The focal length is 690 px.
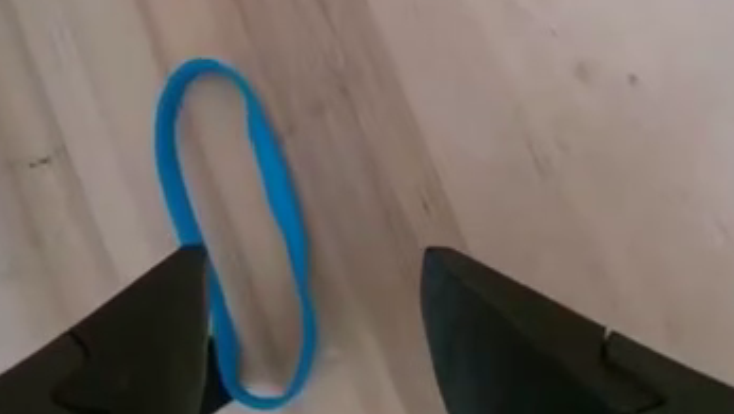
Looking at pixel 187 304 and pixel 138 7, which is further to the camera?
pixel 138 7

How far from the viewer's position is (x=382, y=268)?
4.47 inches

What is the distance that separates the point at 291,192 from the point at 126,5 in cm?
4.5

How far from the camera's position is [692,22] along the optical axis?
100mm

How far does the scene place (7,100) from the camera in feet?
0.409

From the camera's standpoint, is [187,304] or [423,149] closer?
[187,304]

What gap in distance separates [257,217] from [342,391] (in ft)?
0.106

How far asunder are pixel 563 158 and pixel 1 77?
103 millimetres

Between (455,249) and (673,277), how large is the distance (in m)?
0.030

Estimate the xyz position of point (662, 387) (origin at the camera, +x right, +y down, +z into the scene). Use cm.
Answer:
(2.7, 1.6, 6.9)

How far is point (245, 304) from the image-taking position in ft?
0.392

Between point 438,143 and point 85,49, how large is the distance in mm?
66

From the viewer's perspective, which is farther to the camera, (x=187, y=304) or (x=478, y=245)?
(x=478, y=245)

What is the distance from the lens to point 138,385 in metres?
0.065

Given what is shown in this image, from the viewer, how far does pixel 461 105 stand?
0.107m

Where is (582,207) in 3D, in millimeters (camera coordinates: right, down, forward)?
(31, 0, 106)

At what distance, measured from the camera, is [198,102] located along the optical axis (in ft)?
0.382

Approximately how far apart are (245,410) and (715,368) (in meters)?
0.073

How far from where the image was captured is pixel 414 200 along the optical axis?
11.1cm

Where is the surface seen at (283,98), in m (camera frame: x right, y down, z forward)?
(-0.014, -0.018, 0.113)

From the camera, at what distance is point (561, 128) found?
0.345 ft
